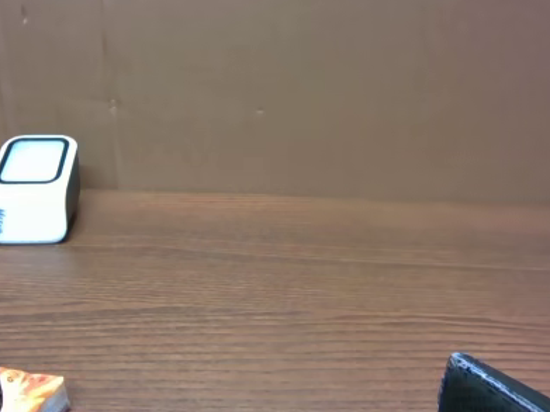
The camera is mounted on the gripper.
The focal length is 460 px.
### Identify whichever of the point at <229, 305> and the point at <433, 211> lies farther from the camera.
Looks like the point at <433, 211>.

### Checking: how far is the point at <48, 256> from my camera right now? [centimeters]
Around 45.7 centimeters.

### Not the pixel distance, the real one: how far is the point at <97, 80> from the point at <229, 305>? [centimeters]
Roughly 34.9 centimeters.

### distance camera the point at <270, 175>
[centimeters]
Somewhere near 63.4 centimeters.

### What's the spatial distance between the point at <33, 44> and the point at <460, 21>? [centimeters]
About 52.1 centimeters.

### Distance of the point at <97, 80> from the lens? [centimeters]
I'd say 56.5 centimeters.

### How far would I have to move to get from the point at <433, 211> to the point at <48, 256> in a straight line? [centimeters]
48.4 centimeters or so.

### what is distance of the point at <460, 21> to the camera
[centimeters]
About 56.8 centimeters.

